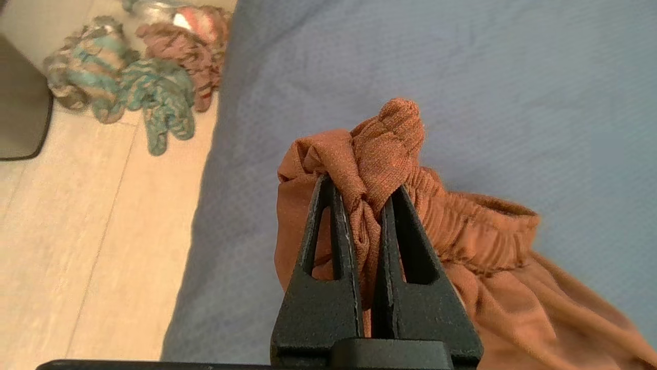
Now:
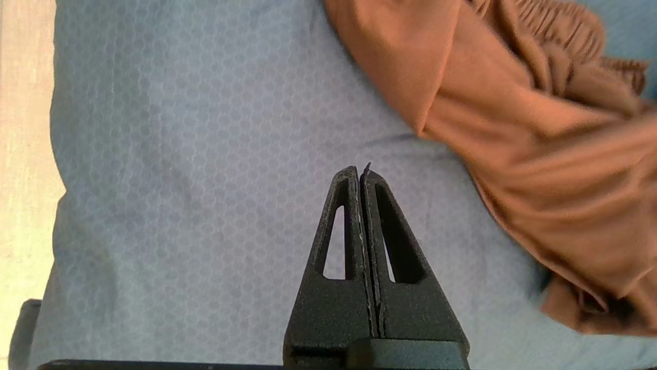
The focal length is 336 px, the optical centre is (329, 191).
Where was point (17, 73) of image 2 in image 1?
[107, 280]
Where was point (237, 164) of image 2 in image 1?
out of view
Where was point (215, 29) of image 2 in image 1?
out of view
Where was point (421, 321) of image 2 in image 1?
on the gripper
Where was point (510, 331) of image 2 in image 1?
out of view
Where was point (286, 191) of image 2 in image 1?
out of view
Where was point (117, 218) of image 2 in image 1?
out of view
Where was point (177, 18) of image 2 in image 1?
out of view
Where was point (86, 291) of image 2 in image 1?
out of view
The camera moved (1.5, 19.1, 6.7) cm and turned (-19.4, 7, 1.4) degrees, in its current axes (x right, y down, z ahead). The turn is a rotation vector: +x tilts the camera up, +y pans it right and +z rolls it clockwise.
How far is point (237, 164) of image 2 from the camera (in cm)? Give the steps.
Match in image 1: out of view, so can't triangulate
Depth by eye ≈ 20.6 cm
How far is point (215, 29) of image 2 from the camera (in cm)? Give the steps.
Match in image 1: out of view, so can't triangulate
Depth by eye ≈ 19.7 cm
